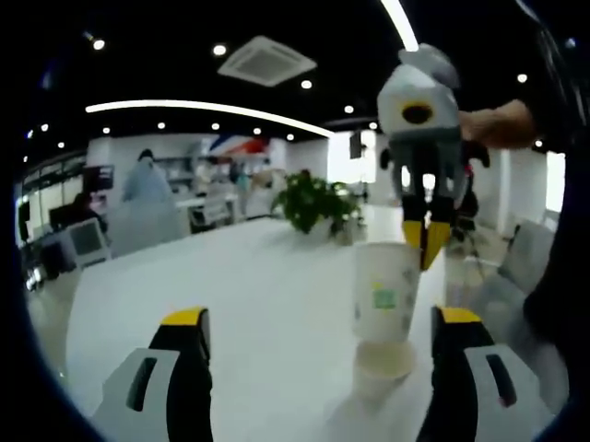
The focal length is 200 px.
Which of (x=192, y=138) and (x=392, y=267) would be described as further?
(x=192, y=138)

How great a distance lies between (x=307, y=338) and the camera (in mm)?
334

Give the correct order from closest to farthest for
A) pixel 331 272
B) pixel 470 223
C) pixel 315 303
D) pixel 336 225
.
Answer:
pixel 315 303, pixel 331 272, pixel 336 225, pixel 470 223

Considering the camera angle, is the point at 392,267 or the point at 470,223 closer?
the point at 392,267

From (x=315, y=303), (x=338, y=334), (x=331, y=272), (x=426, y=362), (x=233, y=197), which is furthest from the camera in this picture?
(x=233, y=197)

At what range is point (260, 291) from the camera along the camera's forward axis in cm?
49.3

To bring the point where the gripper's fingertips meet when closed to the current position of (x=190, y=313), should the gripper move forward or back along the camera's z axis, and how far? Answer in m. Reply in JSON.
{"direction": "back", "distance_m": 0.038}

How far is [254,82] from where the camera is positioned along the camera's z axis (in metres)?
2.095

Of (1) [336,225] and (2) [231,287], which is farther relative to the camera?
(1) [336,225]

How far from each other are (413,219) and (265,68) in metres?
2.599

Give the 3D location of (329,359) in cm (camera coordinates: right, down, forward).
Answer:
(2.4, 22.7, 28.0)

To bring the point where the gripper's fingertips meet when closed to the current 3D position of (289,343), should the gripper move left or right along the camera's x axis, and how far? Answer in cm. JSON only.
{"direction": "left", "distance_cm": 4.5}

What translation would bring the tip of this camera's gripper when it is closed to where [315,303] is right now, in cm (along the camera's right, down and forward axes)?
(0.4, 13.3, 32.4)

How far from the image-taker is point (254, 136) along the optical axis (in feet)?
17.793

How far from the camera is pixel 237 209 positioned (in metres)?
2.936

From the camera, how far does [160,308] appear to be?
353 mm

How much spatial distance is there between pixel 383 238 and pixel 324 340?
0.686 meters

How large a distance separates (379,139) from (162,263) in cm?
564.6

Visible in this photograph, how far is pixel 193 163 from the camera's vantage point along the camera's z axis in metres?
4.137

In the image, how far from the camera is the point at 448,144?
0.143 meters

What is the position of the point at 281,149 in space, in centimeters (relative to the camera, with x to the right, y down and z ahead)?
(-114.6, -262.8, 625.5)

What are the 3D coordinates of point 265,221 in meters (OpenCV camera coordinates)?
(-0.338, -0.037, 1.318)

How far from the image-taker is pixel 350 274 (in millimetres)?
586

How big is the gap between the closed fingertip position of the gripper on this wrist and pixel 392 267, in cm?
6.9

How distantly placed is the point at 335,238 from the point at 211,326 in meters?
0.675

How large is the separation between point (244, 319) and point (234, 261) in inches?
13.47

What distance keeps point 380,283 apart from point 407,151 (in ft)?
0.417
